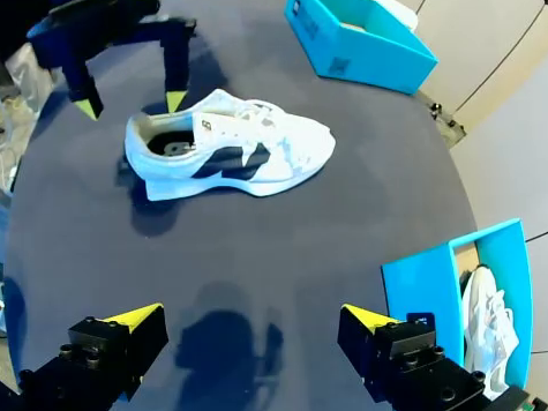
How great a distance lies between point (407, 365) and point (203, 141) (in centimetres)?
26.5

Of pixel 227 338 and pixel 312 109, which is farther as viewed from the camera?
pixel 312 109

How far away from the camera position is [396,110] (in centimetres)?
50.1

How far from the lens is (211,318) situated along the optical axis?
272 millimetres

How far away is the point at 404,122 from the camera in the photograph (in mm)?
489

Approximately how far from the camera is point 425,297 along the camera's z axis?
0.807 ft

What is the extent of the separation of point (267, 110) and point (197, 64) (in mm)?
277

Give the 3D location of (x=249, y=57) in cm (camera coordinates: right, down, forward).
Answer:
(-4.7, -33.3, 46.9)

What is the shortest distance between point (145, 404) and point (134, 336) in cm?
27.7

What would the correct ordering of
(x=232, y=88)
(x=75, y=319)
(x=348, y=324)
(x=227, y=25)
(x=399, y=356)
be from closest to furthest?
(x=399, y=356) < (x=348, y=324) < (x=75, y=319) < (x=232, y=88) < (x=227, y=25)

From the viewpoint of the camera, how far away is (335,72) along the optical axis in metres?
0.47

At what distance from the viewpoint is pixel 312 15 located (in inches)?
17.27

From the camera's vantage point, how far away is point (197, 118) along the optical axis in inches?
10.34

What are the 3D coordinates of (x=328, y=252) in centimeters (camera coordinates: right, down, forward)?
(7.8, 6.5, 33.5)

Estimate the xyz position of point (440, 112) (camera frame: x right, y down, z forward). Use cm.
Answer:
(169.2, -95.6, 190.7)

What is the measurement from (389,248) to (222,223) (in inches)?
10.38

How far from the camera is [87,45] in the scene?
0.13m

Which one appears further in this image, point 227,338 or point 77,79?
point 227,338

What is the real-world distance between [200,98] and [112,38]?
0.27 meters

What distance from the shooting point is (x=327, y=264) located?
328 mm

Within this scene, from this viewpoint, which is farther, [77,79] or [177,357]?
[177,357]

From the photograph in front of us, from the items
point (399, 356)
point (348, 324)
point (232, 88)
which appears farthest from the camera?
point (232, 88)

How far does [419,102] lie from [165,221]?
2.250 feet
